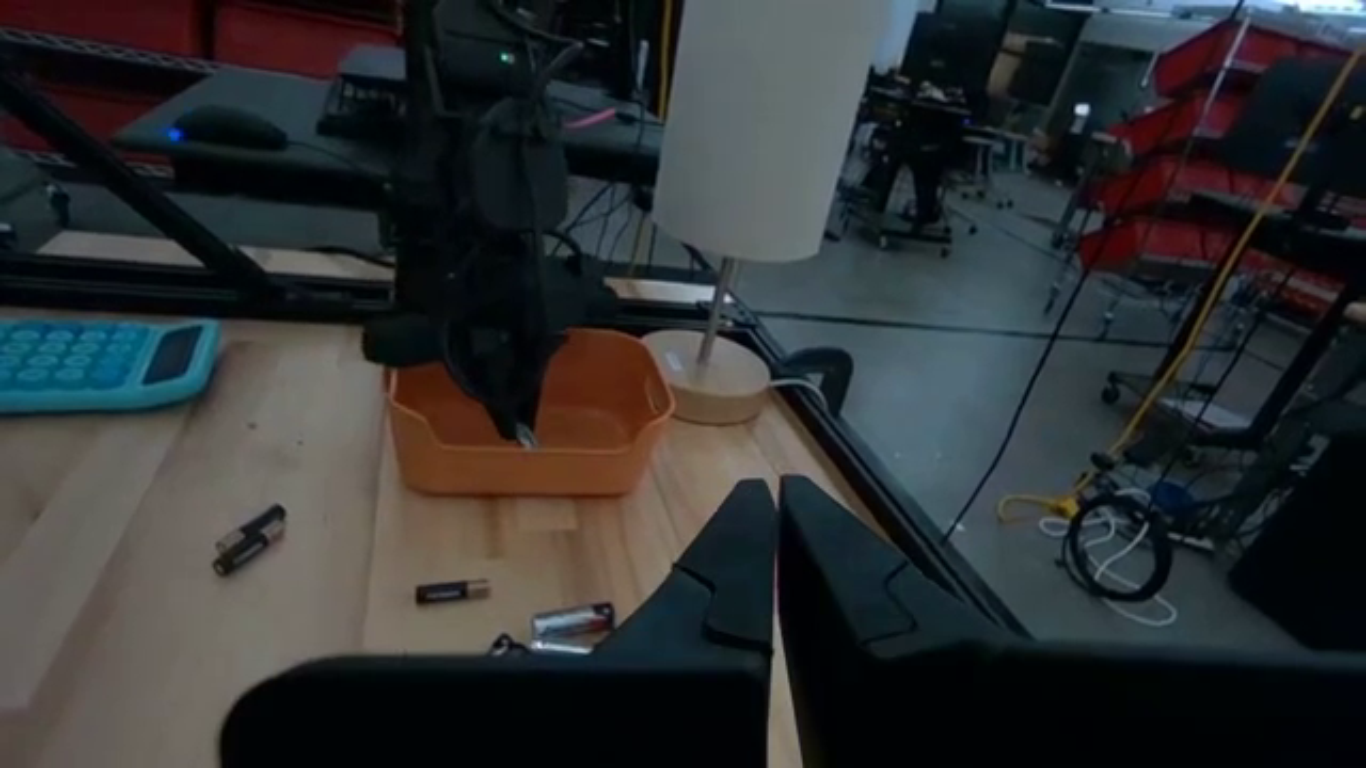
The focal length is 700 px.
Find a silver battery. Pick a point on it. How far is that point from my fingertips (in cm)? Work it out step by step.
Where the fingertips would meet: at (756, 505), depth ≈ 10.9 cm
Silver battery: at (585, 619), depth ≈ 41.8 cm
Forward = object depth - fingertip depth = 41.8 - 10.9 = 30.9 cm
Right of the fingertips ≈ -7.3 cm
Down from the fingertips ≈ 12.2 cm
Distance = sqrt(forward^2 + right^2 + down^2) = sqrt(30.9^2 + (-7.3)^2 + 12.2^2) = 34.0 cm
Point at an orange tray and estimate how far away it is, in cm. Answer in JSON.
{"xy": [605, 393], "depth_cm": 61.7}
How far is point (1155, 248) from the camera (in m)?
3.515
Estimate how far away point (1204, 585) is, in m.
2.060
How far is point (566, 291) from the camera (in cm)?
45.0
